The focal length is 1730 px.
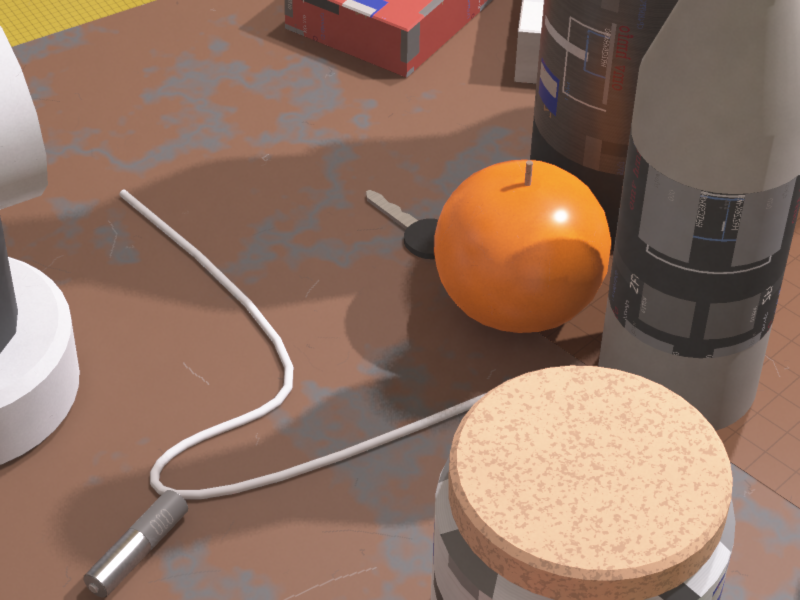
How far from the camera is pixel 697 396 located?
62.0 cm

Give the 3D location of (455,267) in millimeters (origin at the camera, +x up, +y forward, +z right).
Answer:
(12, 642, 21)

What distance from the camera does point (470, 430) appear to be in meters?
0.496

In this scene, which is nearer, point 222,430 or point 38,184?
point 38,184

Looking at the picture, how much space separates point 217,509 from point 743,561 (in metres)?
0.183

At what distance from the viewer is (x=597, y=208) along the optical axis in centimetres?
64.7

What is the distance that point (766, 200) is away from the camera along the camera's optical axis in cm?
55.9

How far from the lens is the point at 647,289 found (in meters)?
0.595

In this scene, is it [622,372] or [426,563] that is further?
[426,563]

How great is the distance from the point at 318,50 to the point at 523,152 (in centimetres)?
11.8

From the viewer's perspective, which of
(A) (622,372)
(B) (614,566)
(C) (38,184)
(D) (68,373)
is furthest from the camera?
(D) (68,373)

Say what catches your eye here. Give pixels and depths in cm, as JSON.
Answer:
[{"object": "jar", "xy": [583, 494], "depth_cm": 47.9}]

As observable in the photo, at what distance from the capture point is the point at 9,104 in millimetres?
540

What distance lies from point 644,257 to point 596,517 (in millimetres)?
140

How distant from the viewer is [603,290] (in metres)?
0.689

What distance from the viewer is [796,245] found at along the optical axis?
71.1 centimetres

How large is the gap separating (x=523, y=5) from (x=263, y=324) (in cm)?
21.3

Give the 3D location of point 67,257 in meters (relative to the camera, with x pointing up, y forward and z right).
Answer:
(0.017, 0.698, -0.134)
